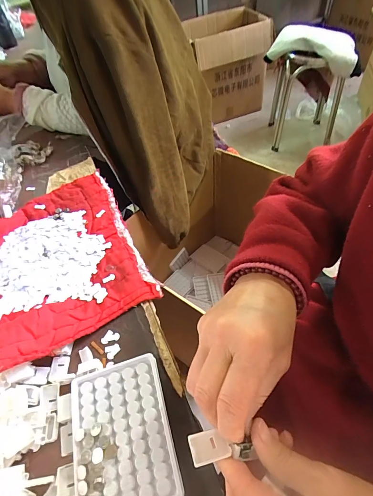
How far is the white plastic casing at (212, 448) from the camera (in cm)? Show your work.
Endpoints: (192, 458), (230, 446)
Physical size ≈ 2.9 cm
Size in pixels = √((230 − 192)² + (458 − 446)²) = 40 px
Focal length ≈ 290 px
Distance = focal length × physical size ÷ size in pixels = 290 × 2.9 ÷ 40 = 21.0 cm
